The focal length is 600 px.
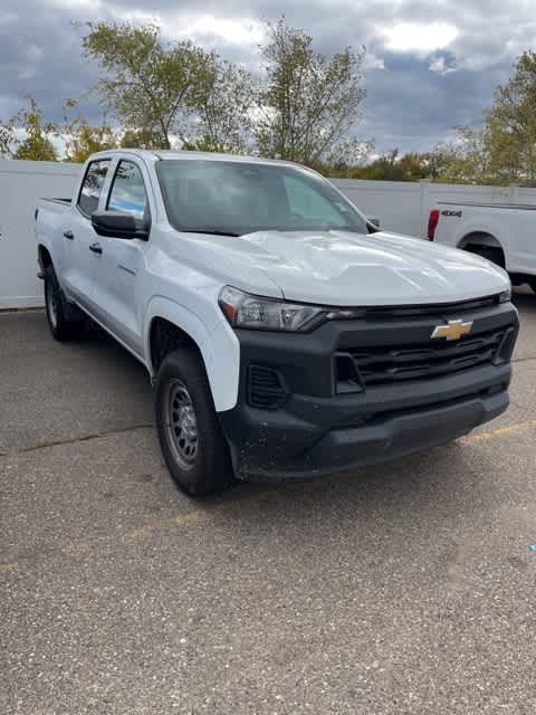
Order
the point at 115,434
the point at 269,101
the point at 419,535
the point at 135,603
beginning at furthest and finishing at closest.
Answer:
the point at 269,101 > the point at 115,434 > the point at 419,535 > the point at 135,603

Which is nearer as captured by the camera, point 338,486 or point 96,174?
point 338,486

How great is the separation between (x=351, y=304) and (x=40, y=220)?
484 centimetres

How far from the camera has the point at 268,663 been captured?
7.13ft

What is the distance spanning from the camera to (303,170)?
186 inches

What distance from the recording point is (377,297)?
2668 millimetres

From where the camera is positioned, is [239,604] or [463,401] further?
[463,401]

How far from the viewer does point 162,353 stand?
11.9 feet

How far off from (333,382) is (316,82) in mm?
16771

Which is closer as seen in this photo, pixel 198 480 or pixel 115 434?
pixel 198 480

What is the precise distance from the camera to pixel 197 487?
10.1 ft

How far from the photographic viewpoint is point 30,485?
3.40 m

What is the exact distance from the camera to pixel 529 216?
825cm

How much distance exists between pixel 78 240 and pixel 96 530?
9.52 ft

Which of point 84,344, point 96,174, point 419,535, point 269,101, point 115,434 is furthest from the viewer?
point 269,101

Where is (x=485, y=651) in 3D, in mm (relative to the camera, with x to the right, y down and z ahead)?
(807, 1093, 2244)

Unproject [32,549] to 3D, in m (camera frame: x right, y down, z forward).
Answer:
(-1.09, 0.89, 2.81)

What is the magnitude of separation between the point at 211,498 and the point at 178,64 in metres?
18.0

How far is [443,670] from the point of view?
2.15 m

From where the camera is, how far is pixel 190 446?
126 inches

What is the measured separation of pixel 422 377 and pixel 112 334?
2.62 m

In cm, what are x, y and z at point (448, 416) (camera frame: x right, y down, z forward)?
(87, 28, 290)

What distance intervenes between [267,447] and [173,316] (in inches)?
35.4
